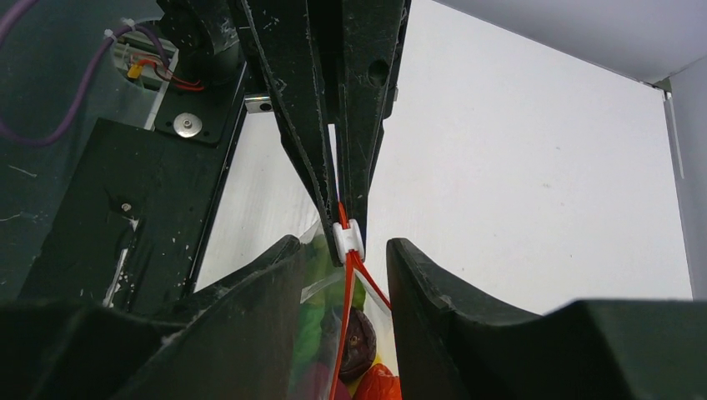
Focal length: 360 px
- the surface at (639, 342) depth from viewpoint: 31 millimetres
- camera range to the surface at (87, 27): 401 millimetres
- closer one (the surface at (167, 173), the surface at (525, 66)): the surface at (167, 173)
